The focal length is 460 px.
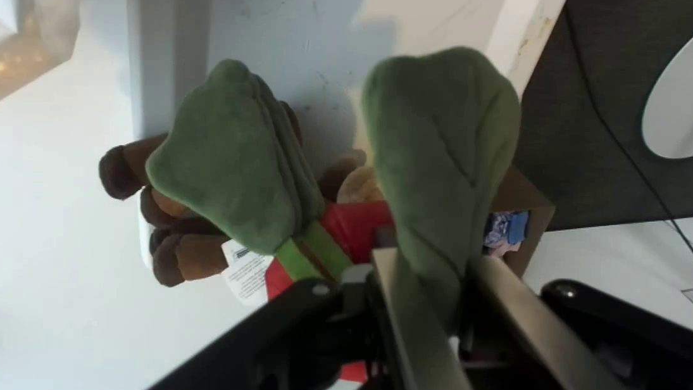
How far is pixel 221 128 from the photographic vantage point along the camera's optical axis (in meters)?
0.19

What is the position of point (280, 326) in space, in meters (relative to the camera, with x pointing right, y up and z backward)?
(-0.014, -0.028, -0.100)

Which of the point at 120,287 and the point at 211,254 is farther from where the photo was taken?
the point at 120,287

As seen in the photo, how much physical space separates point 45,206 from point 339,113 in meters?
0.36

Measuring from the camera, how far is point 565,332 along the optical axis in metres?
0.10

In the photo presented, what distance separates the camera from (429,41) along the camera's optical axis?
319 mm

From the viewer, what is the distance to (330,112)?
1.090ft

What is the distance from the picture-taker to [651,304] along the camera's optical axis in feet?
5.15

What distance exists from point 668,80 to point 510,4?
1.59 meters

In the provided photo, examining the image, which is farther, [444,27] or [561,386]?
[444,27]

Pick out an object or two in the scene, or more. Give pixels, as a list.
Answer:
- white paper tag (249,275)

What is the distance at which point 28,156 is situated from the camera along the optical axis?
1.457 ft

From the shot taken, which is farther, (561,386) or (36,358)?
(36,358)

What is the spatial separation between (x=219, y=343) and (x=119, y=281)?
0.55 m

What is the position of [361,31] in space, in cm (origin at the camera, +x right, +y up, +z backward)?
(0.9, 10.6, -30.3)

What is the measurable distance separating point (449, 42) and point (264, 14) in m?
0.13

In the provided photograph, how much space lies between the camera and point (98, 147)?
1.497 ft

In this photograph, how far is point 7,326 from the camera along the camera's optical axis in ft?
1.88
